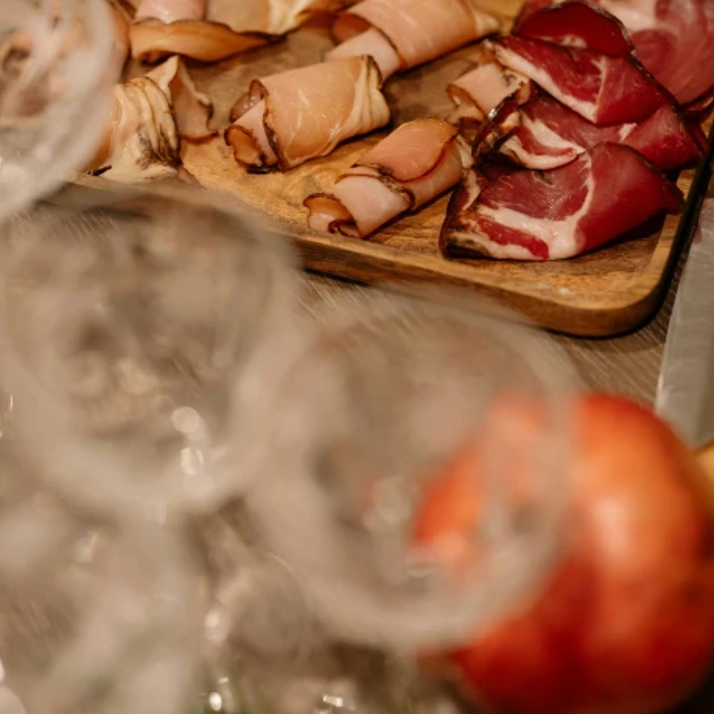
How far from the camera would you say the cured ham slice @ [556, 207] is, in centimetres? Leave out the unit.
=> 56.7
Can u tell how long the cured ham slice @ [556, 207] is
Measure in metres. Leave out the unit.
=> 0.092
